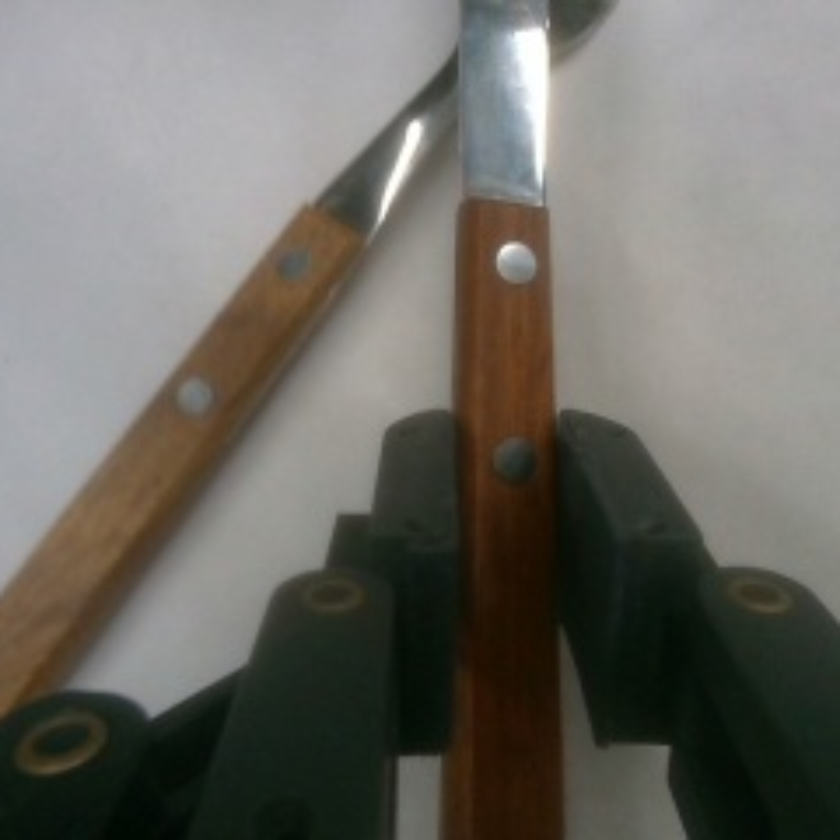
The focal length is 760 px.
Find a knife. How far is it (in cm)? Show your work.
Pixel: (505, 351)
Endpoints: (460, 420), (554, 420)
Apparent size = 554 - 460 = 94 px
Physical size ≈ 1.1 cm
Distance from the camera = focal length × physical size / apparent size = 760 × 1.1 / 94 = 8.9 cm
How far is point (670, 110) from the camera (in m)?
0.135
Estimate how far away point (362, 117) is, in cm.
14.4
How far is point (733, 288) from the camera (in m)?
0.126
